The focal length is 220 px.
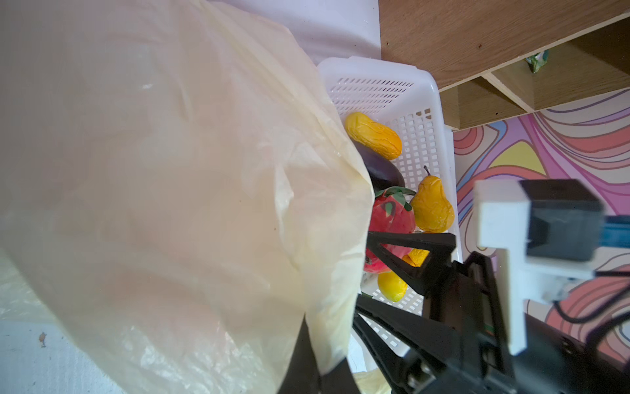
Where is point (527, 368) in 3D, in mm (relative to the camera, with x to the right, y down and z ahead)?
(126, 98, 132)

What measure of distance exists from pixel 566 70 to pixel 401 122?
384 millimetres

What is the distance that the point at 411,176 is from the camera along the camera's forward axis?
0.407 meters

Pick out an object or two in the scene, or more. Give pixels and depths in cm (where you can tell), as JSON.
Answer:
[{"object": "basket", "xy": [419, 143], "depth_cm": 39.0}, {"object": "bag", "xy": [170, 187]}]

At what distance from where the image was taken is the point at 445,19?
0.351 m

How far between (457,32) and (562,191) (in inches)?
13.49

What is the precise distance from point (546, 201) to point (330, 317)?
0.110m

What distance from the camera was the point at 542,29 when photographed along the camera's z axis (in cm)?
26.6

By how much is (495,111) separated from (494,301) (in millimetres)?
587

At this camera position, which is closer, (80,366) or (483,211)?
(483,211)

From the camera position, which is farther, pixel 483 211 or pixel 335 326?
pixel 483 211

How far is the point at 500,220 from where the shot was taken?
0.369 feet

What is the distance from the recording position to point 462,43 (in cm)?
33.3

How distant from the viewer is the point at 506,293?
0.125 meters

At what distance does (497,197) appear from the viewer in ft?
0.375

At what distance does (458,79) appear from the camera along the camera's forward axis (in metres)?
0.339

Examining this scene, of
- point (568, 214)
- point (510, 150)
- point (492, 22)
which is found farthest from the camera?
point (510, 150)

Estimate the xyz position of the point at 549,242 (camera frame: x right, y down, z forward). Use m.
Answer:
(0.111, 0.022, 0.105)
